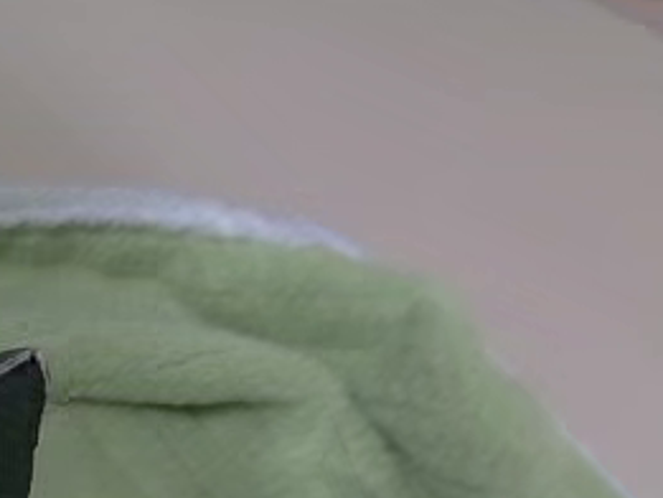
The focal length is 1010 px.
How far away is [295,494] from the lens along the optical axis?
8.36 inches

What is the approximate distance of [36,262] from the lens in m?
0.24

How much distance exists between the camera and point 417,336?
23.8 cm

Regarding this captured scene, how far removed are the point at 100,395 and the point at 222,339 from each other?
3.2 centimetres

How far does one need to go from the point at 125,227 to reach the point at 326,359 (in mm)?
59

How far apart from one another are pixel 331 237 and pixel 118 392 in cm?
9.8

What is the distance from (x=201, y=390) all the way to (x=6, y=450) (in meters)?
0.14

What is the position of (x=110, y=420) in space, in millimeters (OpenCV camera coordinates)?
(-49, 38, 220)

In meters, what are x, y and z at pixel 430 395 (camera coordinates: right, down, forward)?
(0.022, 0.033, 0.229)

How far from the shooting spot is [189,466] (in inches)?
8.43

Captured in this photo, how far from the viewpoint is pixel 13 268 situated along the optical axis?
0.24 m

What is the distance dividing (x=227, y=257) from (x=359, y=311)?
0.114 feet

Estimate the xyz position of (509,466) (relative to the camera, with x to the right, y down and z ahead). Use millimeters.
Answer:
(38, 47, 217)

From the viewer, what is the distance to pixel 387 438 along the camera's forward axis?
0.749 ft

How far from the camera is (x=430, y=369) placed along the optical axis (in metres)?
0.23

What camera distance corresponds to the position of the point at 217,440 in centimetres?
22.1

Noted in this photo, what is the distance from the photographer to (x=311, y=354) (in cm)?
24.7
